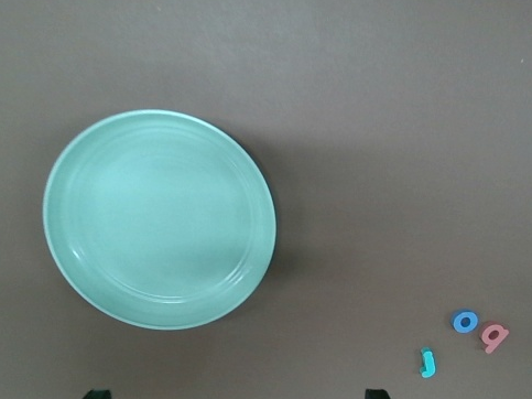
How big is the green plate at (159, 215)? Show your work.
Real span ≈ 19.8 cm
Edge pixels: (43, 219), (274, 219)
Apparent span = 274 − 43 = 231 px
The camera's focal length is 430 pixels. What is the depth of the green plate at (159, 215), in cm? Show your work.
Depth = focal length × real span / apparent span = 430 × 19.8 / 231 = 36.9 cm
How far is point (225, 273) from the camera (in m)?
0.404
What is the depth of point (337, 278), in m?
0.418
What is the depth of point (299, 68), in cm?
35.6
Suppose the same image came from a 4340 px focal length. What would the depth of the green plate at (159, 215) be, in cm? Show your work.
Depth = focal length × real span / apparent span = 4340 × 19.8 / 231 = 372.0 cm
